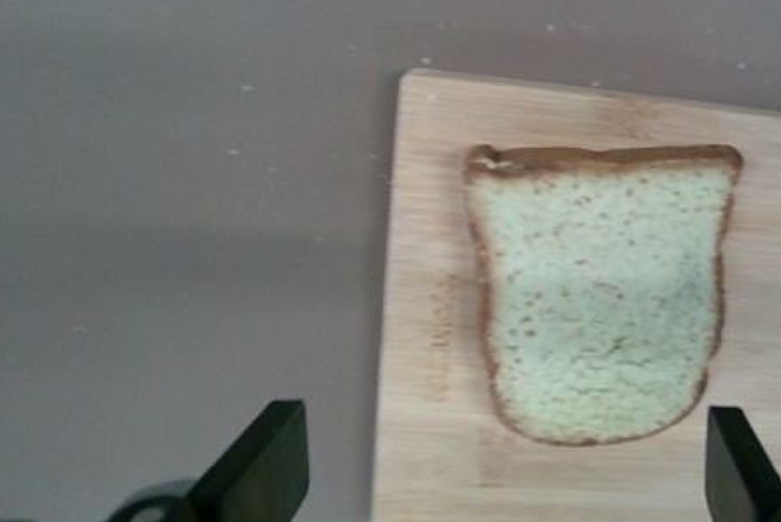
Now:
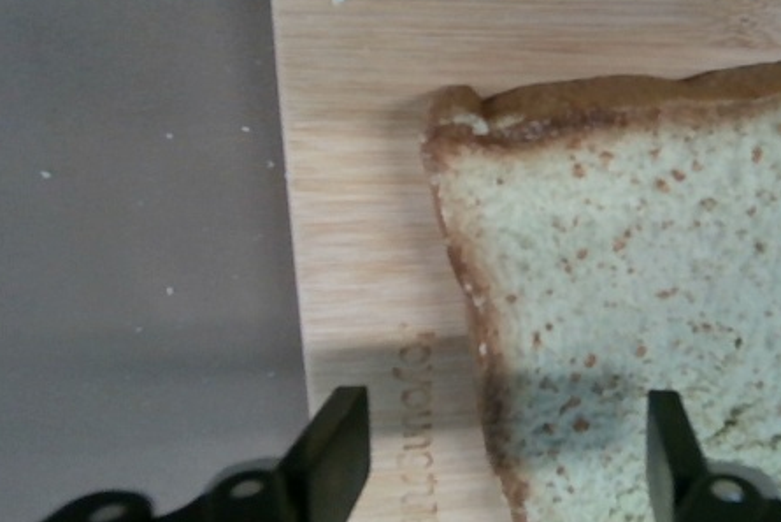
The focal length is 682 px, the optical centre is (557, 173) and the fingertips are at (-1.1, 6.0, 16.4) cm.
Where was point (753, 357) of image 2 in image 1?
[628, 306]
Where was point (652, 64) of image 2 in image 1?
[583, 142]
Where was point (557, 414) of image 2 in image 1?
[517, 324]
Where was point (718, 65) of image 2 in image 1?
[619, 146]
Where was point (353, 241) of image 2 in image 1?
[422, 219]
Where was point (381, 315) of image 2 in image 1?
[430, 262]
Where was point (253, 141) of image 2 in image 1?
[376, 163]
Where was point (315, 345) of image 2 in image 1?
[392, 275]
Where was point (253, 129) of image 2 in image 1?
[377, 157]
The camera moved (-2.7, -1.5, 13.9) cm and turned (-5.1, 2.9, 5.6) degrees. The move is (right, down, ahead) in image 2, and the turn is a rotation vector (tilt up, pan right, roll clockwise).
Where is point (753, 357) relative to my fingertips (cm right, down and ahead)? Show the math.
In image 1: (628, 306)
Lens distortion: small
Without the rotation = (628, 306) rotated by (5.1, -2.9, -5.6) degrees = (602, 238)
Disparity in x = 602 - 753 = -151 px
Pixels from centre = 602 - 557 = 45 px
Depth = (focal length * move right - pixels from centre * move ahead) / disparity = (682 * (-2.7) - 45 * 13.9) / (-151) = (-1841.4 - 625.5) / (-151) = -2466.9 / (-151) = 16.3 cm
Right of the camera = (x - centre x) * depth / focal length = (753 - 557) * 16.3 / 682 = 4.7 cm
Down from the camera = (y - centre y) * depth / focal length = (357 - 173) * 16.3 / 682 = 4.4 cm
From the fingertips = (right, down, depth) - fingertips = (4.7, 4.4, 16.3) - (-1.1, 6.0, 16.4) = (5.8, -1.6, -0.1) cm
Between the fingers? no
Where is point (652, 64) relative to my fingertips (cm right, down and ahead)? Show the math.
In image 1: (583, 142)
Lens distortion: small
Without the rotation = (583, 142) rotated by (5.1, -2.9, -5.6) degrees = (542, 80)
Disparity in x = 542 - 652 = -110 px
Pixels from centre = 542 - 557 = -15 px
Depth = (focal length * move right - pixels from centre * move ahead) / disparity = (682 * (-2.7) - (-15) * 13.9) / (-110) = (-1841.4 - (-208.5)) / (-110) = -1632.9 / (-110) = 14.8 cm
Right of the camera = (x - centre x) * depth / focal length = (652 - 557) * 14.8 / 682 = 2.1 cm
Down from the camera = (y - centre y) * depth / focal length = (64 - 173) * 14.8 / 682 = -2.4 cm
From the fingertips = (right, down, depth) - fingertips = (2.1, -2.4, 14.8) - (-1.1, 6.0, 16.4) = (3.2, -8.4, -1.6) cm
Between the fingers? no
